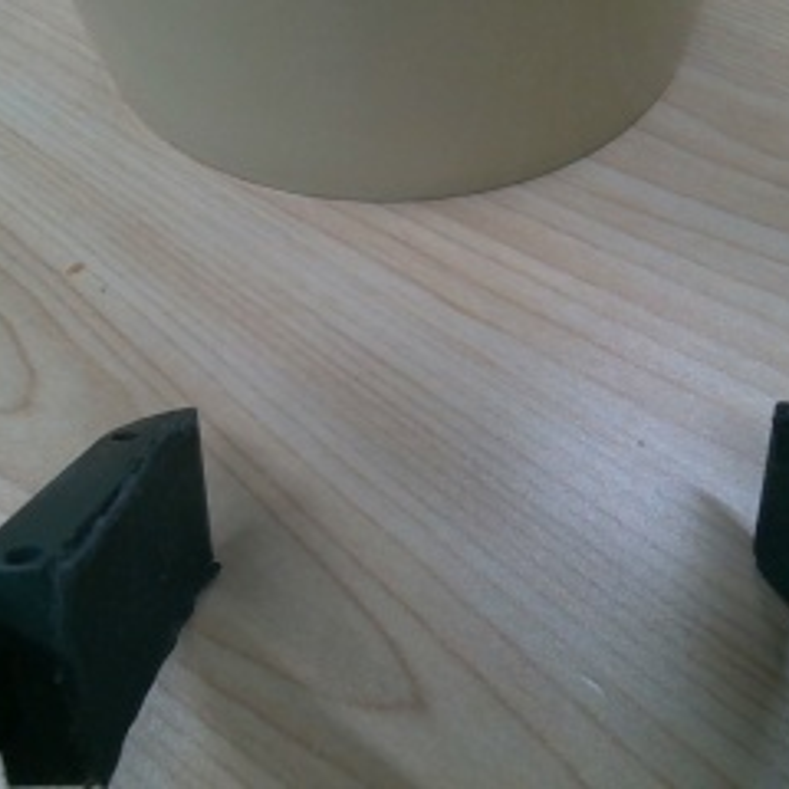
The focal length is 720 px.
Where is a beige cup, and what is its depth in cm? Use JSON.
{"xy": [369, 100], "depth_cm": 11.6}
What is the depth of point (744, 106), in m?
0.15
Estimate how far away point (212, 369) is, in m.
0.12
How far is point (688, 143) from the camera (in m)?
0.14
